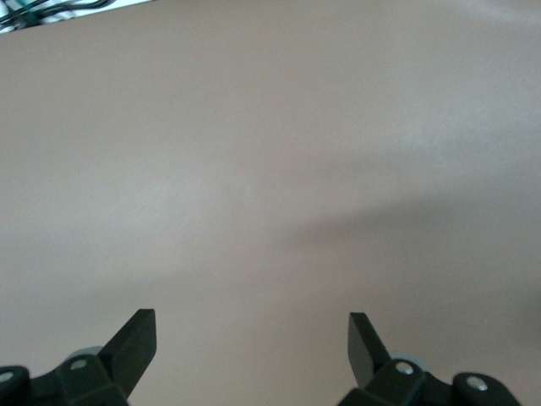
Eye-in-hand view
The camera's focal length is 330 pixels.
What is the depth value of the surface at x=254, y=87?
=> 15.8 inches
Judge whether the surface at x=407, y=47 lies more than 6.6 inches away from the camera. (yes/no)
=> yes
Report the depth value at the surface at x=504, y=87.
=> 15.7 inches
What is the depth value of the surface at x=47, y=230?
=> 16.4 inches
